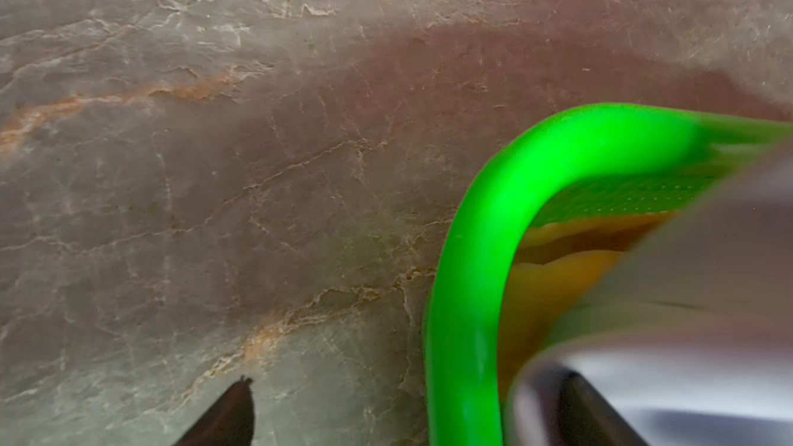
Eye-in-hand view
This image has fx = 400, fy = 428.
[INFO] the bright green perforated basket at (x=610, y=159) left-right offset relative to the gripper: 0.06 metres to the right.
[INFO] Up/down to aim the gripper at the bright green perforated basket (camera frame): Up.
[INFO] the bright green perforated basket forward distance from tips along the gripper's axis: 0.04 metres.
